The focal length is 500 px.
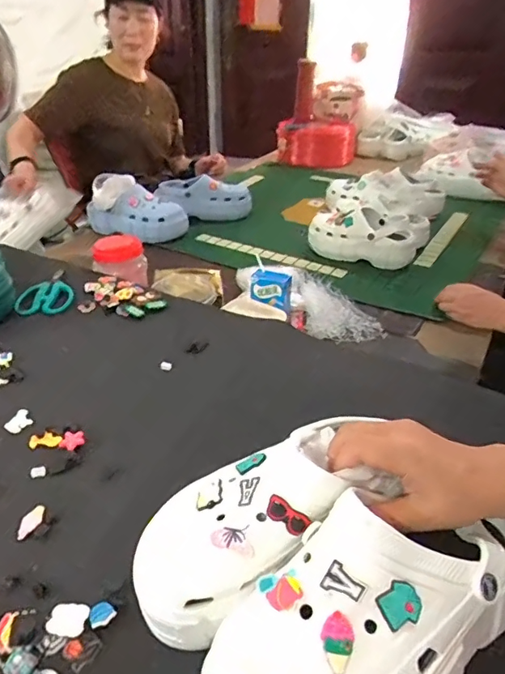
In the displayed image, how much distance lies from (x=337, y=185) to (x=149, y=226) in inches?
21.94

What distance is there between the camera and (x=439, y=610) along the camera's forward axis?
0.301 meters

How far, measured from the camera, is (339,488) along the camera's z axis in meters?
0.347

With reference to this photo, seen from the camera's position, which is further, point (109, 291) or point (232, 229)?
point (232, 229)

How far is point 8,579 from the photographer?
1.304ft

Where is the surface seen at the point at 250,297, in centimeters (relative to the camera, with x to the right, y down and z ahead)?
(-0.4, -6.9, 89.0)

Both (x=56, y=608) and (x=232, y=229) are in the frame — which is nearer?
(x=56, y=608)

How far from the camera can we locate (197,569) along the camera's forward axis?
33.2 cm

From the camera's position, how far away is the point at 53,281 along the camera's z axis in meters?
0.834

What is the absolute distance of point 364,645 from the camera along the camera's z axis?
0.921 feet

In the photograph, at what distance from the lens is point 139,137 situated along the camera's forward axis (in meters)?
1.913

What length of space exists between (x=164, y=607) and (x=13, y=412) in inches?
13.09

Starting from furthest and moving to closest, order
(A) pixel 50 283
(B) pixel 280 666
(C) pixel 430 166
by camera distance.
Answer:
1. (C) pixel 430 166
2. (A) pixel 50 283
3. (B) pixel 280 666

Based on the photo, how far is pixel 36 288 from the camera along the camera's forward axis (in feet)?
2.605

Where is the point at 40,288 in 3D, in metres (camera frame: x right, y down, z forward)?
(-0.334, -0.076, 0.795)

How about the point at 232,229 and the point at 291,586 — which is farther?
the point at 232,229

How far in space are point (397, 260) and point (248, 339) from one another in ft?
1.983

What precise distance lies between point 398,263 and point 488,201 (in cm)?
53.1

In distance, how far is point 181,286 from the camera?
0.958 meters

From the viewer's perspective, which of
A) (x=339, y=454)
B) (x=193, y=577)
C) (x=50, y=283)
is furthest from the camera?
(x=50, y=283)

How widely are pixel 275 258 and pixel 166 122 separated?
96.4 centimetres

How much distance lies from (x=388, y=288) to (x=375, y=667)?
37.67 inches

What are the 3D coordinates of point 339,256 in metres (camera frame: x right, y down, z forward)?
(0.206, -0.190, 1.193)
